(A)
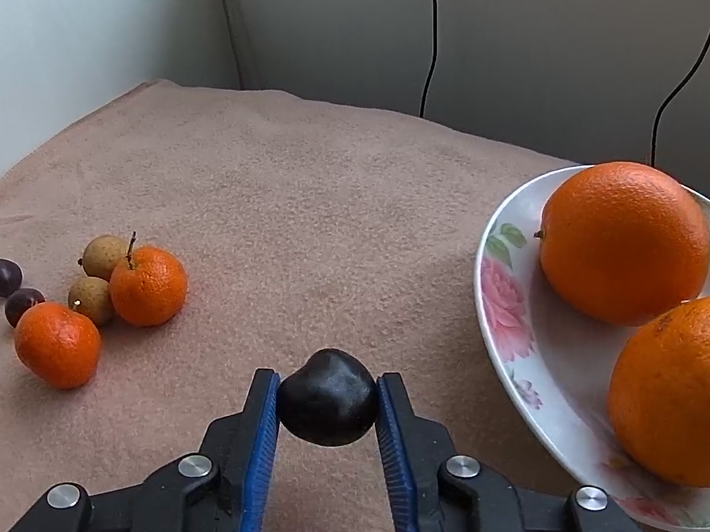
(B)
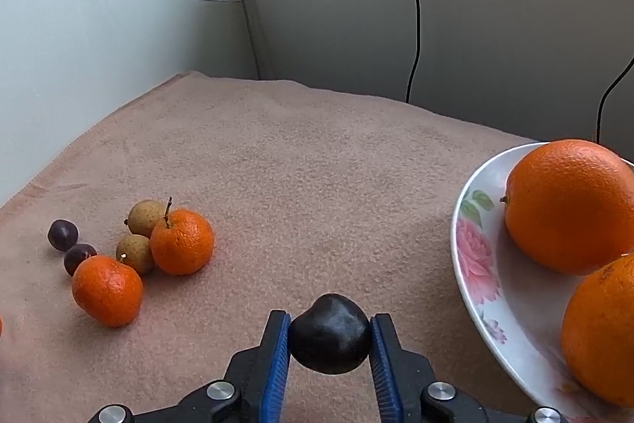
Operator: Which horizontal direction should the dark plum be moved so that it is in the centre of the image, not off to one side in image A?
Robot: Right.
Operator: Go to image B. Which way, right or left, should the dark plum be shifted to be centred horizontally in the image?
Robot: Right.
